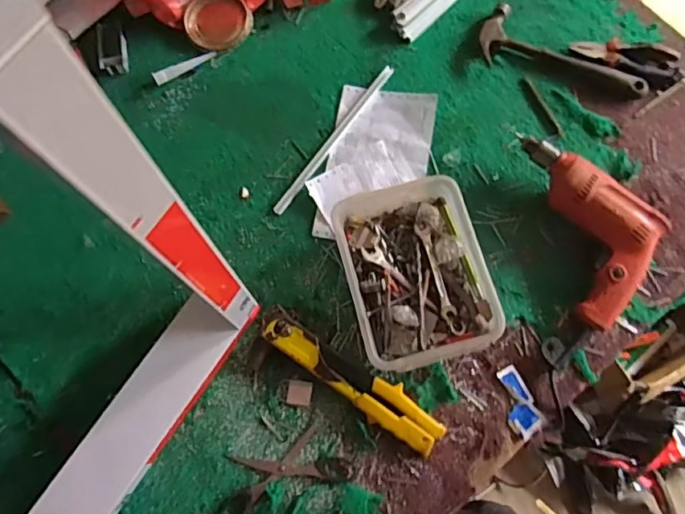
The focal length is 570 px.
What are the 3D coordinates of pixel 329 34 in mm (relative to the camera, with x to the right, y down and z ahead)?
(-20, -337, 856)

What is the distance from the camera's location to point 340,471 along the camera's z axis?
0.68 meters

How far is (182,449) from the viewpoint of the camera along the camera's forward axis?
69.2cm

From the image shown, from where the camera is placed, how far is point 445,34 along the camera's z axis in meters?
0.85

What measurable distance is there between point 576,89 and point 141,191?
27.23 inches

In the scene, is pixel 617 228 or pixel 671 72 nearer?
pixel 617 228

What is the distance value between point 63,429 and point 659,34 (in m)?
0.99

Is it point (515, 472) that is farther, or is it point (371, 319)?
point (515, 472)

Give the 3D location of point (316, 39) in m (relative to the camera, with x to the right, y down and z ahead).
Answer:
(-0.040, -0.331, 0.855)

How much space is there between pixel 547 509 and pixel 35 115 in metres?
1.33

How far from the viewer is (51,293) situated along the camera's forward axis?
0.75 metres

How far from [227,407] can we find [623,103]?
2.245 ft

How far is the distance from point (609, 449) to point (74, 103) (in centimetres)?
135.0

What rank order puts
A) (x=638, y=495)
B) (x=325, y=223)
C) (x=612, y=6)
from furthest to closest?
(x=638, y=495) > (x=612, y=6) > (x=325, y=223)

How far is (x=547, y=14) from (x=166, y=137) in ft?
1.96

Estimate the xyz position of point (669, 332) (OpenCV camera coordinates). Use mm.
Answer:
(727, 168, 1247)

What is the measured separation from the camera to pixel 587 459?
1230 millimetres

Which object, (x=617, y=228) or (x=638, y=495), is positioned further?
(x=638, y=495)

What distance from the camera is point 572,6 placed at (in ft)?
2.82

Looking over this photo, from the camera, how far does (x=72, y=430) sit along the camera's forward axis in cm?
69.6

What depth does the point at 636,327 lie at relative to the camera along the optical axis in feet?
2.36

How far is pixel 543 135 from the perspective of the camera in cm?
79.6

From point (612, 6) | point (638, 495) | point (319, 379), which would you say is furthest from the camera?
point (638, 495)
